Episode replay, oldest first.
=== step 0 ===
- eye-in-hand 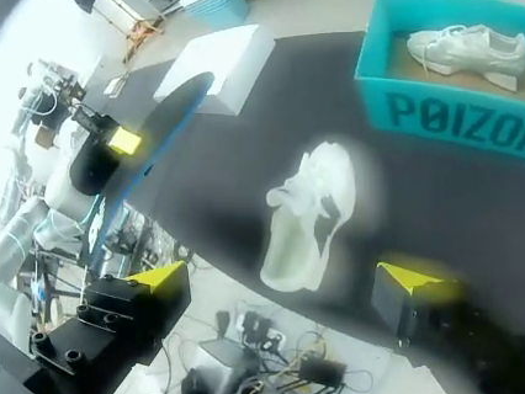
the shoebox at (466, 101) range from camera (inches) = 10.8
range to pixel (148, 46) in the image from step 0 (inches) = 152.5
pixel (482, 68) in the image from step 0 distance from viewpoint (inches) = 13.3
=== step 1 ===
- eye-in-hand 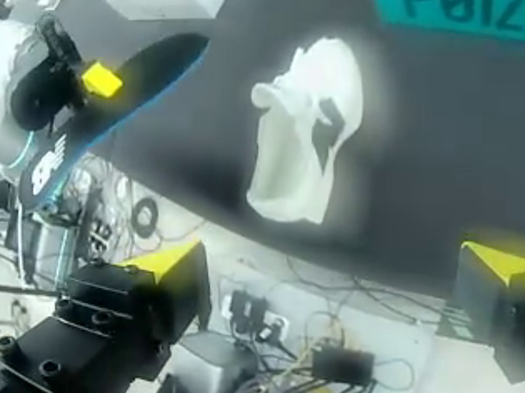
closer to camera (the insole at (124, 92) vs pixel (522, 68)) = insole at (124, 92)
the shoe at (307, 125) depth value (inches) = 17.1
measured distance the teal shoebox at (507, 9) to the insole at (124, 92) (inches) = 19.0
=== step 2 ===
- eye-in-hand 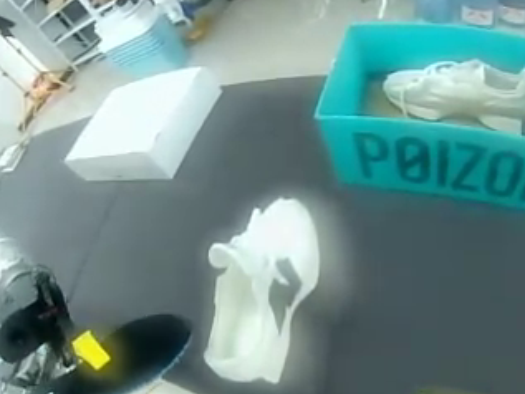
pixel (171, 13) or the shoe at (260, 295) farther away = pixel (171, 13)
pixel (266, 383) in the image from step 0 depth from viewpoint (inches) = 38.9
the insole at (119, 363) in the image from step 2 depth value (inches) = 12.6
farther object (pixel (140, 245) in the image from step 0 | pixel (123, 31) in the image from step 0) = pixel (123, 31) in the image from step 0
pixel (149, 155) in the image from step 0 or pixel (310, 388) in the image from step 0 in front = pixel (149, 155) in the image from step 0
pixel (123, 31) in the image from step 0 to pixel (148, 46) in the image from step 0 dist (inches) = 25.6
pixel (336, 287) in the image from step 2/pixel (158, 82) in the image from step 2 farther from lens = pixel (158, 82) in the image from step 2
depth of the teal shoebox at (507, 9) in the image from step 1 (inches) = 13.1
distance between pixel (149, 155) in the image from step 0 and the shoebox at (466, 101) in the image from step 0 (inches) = 16.5
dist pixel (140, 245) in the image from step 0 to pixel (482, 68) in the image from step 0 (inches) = 89.0
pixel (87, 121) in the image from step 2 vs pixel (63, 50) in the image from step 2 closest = pixel (87, 121) in the image from step 2
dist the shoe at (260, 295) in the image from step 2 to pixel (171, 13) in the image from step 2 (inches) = 142.6
